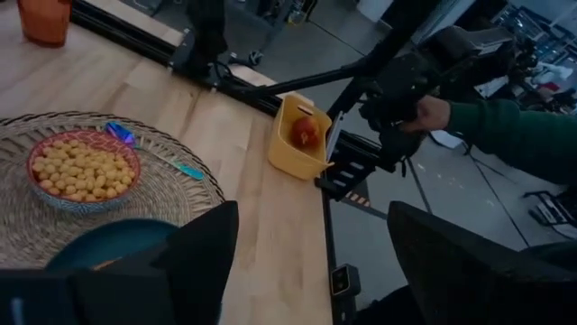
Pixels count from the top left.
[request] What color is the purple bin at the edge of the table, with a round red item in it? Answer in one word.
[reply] Yellow
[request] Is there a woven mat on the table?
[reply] Yes, there is a round woven mat on the table.
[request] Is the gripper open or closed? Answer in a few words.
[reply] The gripper is open.
[request] Camera distance of the spot at pixel (193, 204)? A rough figure will do. Say it as you would aloud.
[reply] Forty-nine centimetres
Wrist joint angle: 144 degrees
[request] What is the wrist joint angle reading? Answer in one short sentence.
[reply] The wrist joint angle is 144 degrees.
[request] depth of the spot at pixel (48, 167)
A rough figure will do. Say it as you would aloud.
[reply] Thirty-five centimetres
[request] What's the depth of the spot at pixel (191, 186) in this frame? A rough figure will do. Say it as you would aloud.
[reply] Fifty-one centimetres
[request] Range to the apple at (306, 131)? A rough figure will do. Say it as you would aloud.
[reply] Seventy-two centimetres
